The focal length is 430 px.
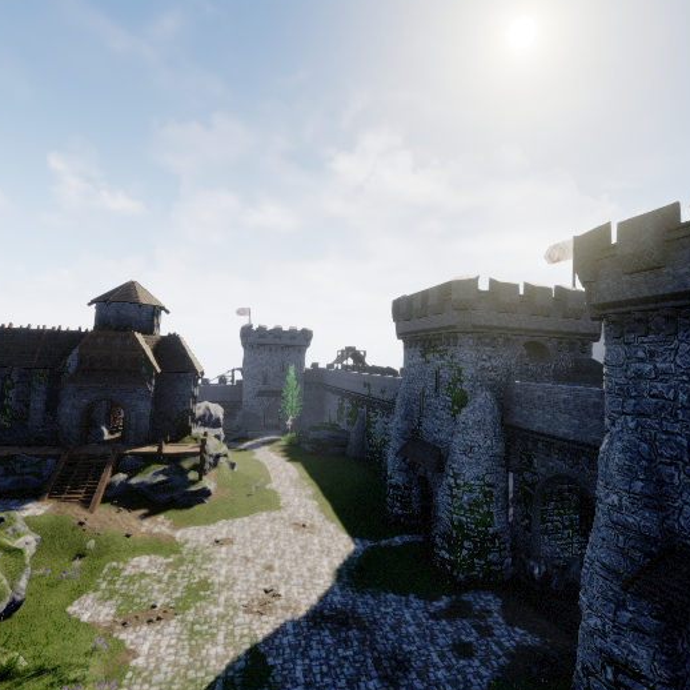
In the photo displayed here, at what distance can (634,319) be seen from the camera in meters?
14.2

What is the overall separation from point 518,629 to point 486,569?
4.09 metres

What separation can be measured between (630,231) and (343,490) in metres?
31.8

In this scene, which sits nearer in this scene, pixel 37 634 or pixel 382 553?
pixel 37 634

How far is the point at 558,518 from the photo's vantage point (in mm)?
24164

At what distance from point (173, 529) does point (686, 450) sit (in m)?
28.4

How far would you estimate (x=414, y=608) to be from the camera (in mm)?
21228

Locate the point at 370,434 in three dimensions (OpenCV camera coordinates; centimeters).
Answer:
(323, 1068, 5145)

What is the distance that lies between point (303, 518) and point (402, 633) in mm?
13540

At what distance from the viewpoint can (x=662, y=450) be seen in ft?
44.4

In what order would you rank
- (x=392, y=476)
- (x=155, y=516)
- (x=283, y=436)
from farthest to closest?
(x=283, y=436) > (x=392, y=476) > (x=155, y=516)

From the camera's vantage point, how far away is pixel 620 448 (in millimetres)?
14680

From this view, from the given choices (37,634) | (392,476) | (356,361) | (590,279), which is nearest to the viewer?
(590,279)

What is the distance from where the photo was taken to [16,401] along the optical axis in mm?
35974

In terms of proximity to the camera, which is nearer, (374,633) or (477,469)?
(374,633)

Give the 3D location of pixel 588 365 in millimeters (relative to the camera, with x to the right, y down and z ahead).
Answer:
(14733, 1240, 25128)

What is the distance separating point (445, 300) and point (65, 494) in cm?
2753

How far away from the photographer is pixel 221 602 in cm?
2075

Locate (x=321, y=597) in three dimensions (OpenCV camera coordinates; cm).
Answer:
(-107, 1227, 2152)

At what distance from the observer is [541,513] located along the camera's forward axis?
23.9 meters

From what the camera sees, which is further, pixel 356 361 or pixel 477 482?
pixel 356 361

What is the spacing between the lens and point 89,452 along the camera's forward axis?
107ft

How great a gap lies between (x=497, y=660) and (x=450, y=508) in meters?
8.09
